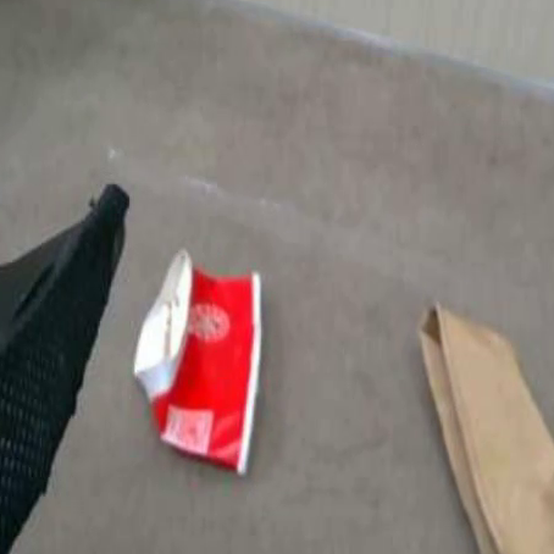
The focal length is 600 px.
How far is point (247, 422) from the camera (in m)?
0.469
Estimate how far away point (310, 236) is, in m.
0.666
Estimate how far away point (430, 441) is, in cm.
50.7
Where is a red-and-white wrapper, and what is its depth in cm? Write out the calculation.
Pixel: (200, 363)
Edges: (185, 455), (208, 274)
Span in the image = √((208 - 185)² + (455 - 274)²) = 182 px
True span ≈ 15.5 cm
Distance = focal length · true span / span in the image = 600 · 15.5 / 182 = 51.1 cm
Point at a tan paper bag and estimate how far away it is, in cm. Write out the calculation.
Pixel: (504, 459)
Edges: (451, 471), (552, 436)
Span in the image = √((552 - 451)² + (471 - 436)²) = 107 px
True span ≈ 7.9 cm
Distance = focal length · true span / span in the image = 600 · 7.9 / 107 = 44.3 cm
